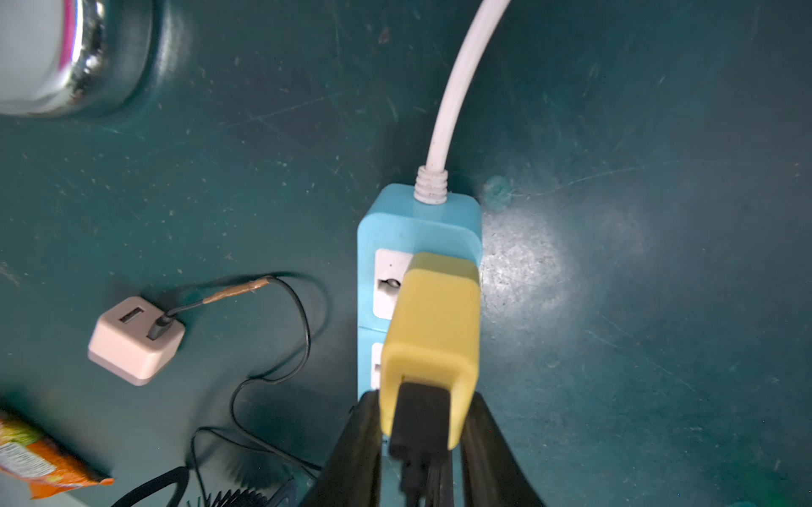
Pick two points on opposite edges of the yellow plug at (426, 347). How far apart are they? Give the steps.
True size ~ 2.6 cm
Endpoints: (386, 338), (478, 359)
Apparent size = sqrt((478 - 386)**2 + (359 - 338)**2) = 94 px
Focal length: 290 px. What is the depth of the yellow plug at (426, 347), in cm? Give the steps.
Depth = focal length * true size / apparent size = 290 * 2.6 / 94 = 8.0 cm
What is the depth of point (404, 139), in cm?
12.5
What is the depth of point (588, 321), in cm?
15.1
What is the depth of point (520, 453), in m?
0.211
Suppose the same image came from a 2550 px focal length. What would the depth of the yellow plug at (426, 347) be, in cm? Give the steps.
Depth = focal length * true size / apparent size = 2550 * 2.6 / 94 = 70.5 cm
